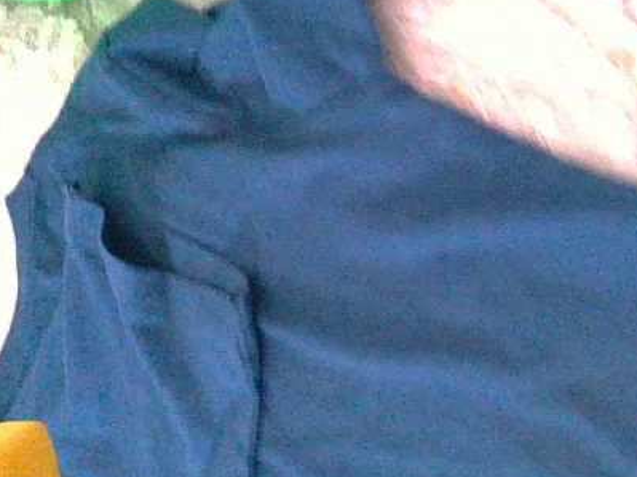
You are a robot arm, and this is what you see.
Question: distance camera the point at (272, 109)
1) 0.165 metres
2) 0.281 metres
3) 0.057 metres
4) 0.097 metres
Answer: 2

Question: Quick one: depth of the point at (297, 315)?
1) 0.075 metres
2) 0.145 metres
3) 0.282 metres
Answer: 3

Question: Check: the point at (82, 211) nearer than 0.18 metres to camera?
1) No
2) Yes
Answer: 1

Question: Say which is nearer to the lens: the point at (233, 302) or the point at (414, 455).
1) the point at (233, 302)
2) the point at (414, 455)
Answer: 2

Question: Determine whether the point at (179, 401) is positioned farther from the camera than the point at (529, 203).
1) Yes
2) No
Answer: 1

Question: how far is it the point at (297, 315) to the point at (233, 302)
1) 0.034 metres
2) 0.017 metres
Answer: 1

